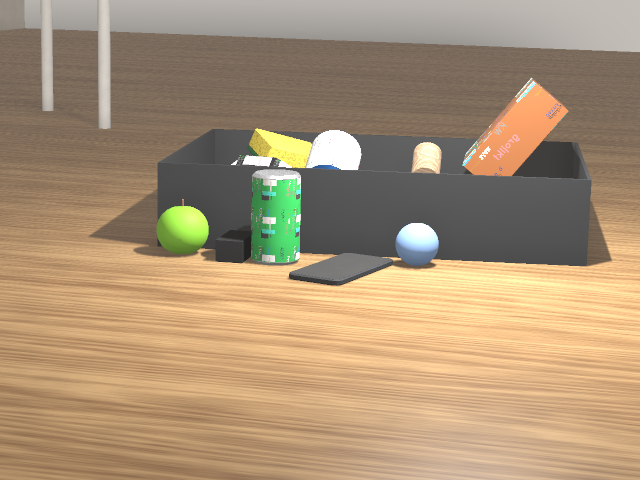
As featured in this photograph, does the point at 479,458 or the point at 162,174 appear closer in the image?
the point at 479,458

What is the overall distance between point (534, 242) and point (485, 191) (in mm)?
97

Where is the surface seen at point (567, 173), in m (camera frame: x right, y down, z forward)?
(0.402, -0.108, 2.397)

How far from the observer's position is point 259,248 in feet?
6.516

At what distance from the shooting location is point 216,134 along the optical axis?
8.058 ft

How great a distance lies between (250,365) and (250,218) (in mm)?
578

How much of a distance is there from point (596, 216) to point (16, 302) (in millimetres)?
1048

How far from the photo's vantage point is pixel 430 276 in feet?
6.372

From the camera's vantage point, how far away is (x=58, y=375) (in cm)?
146.4

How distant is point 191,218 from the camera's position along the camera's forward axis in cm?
201.6

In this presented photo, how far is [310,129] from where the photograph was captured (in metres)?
3.459

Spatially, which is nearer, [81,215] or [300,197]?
[300,197]

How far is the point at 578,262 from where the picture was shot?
2025mm

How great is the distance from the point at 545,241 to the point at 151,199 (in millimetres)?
746

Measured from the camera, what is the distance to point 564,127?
360.9 centimetres

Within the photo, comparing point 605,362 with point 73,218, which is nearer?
point 605,362

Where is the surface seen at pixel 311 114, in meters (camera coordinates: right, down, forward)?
(-0.022, -0.320, 3.765)
